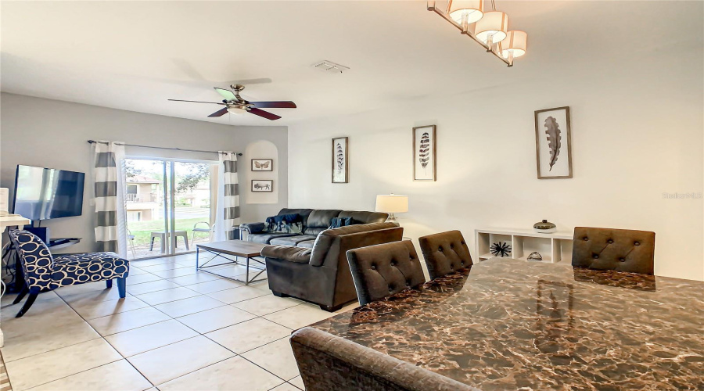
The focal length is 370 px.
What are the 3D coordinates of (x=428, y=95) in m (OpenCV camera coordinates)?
(1.07, -1.40, 5.11)

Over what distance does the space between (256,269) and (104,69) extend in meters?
3.16

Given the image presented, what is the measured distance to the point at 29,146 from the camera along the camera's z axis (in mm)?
5055

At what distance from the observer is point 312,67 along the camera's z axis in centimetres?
391

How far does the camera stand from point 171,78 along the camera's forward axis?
427cm

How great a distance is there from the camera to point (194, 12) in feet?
8.96

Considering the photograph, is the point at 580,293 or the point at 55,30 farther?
the point at 55,30

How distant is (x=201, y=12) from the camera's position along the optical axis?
8.95 feet

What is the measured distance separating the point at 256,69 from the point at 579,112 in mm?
3545

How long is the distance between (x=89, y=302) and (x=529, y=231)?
4932mm

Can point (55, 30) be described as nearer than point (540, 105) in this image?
Yes

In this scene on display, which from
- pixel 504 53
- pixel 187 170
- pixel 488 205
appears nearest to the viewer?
pixel 504 53

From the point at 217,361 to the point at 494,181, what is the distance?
3689mm

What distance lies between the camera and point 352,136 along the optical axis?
6.30 metres

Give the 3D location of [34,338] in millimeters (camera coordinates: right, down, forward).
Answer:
(-2593, 1167, 2986)

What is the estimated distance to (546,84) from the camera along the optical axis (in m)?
4.20

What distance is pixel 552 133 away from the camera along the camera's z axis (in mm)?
4156

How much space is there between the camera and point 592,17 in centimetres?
279

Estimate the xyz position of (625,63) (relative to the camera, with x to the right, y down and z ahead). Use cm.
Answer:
(277, -134, 370)

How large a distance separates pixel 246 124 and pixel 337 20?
4.97m

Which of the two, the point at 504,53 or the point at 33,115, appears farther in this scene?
the point at 33,115

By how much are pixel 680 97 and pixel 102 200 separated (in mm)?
7364

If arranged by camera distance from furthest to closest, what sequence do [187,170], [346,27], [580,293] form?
[187,170]
[346,27]
[580,293]
